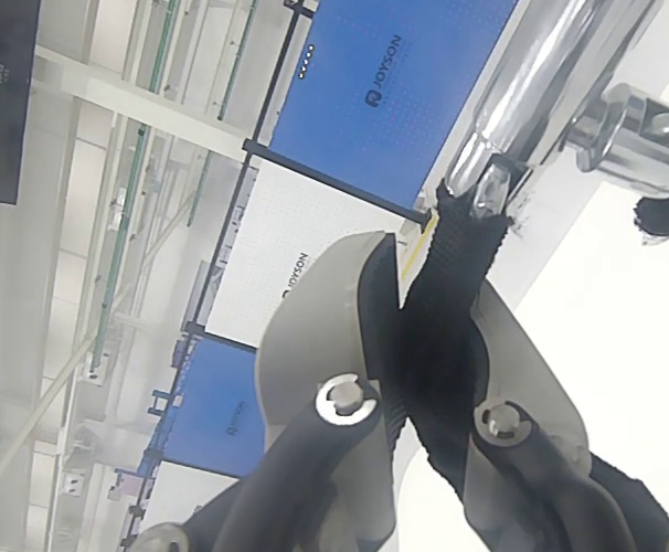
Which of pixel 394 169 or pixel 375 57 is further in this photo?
pixel 394 169

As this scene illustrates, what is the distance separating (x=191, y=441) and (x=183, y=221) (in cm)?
180.0

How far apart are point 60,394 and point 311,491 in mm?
6408

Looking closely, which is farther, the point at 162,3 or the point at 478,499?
the point at 162,3

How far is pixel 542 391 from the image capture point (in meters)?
0.092

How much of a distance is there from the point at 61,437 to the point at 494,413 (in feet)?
21.504

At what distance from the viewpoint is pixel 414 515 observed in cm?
64.7

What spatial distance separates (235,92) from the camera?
15.514 ft

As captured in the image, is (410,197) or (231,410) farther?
(231,410)

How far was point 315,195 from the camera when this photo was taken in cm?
332.5

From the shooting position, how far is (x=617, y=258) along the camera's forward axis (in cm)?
42.1

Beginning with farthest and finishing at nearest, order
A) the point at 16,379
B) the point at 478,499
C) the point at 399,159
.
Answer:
the point at 16,379 → the point at 399,159 → the point at 478,499

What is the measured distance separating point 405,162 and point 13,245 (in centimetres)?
358.2

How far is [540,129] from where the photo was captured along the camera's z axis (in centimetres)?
9.4

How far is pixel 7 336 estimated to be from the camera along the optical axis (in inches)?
213.20

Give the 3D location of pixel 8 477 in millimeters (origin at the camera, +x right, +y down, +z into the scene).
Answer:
(-3335, 2069, 5814)

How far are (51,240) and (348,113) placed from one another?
3181 mm

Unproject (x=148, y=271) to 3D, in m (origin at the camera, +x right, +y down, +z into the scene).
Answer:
(-1.632, -0.041, 4.992)

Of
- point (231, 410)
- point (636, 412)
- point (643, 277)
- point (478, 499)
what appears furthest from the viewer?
point (231, 410)

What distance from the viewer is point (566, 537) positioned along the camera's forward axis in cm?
6.5

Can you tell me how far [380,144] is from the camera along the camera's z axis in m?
3.141

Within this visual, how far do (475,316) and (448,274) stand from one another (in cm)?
1.1

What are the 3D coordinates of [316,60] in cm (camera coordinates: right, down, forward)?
(-9.5, -115.1, 288.2)
